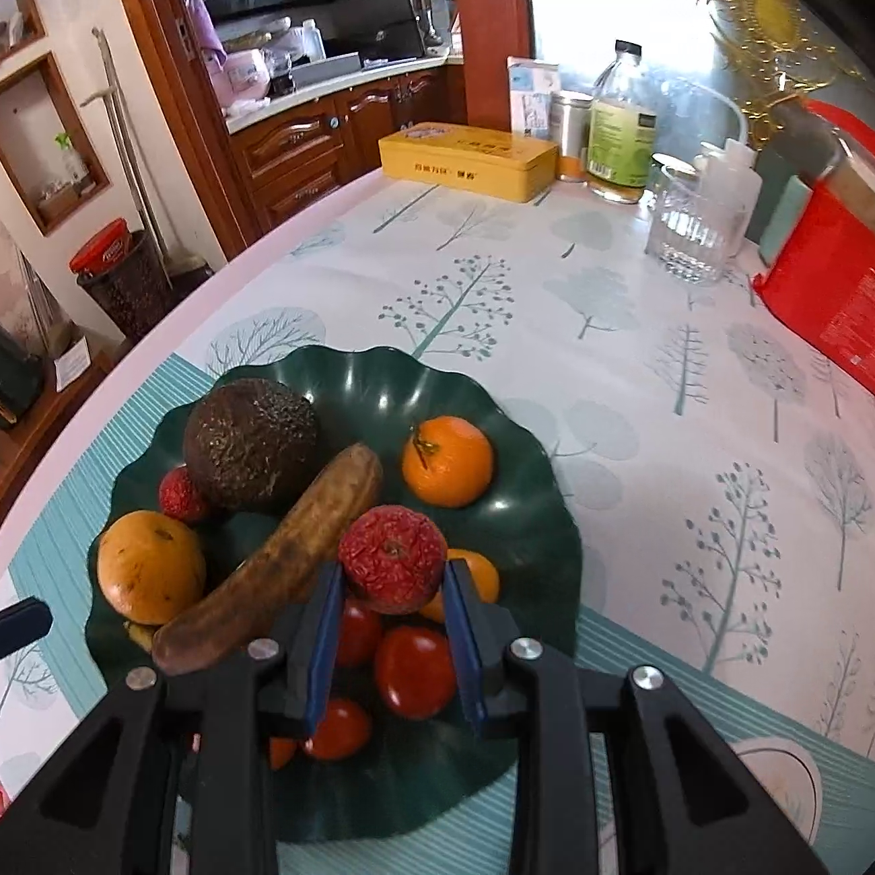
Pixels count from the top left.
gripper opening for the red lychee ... 1.3 inches
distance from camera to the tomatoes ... 5.4 inches
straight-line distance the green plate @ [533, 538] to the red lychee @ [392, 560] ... 3.2 inches
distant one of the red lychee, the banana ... The banana
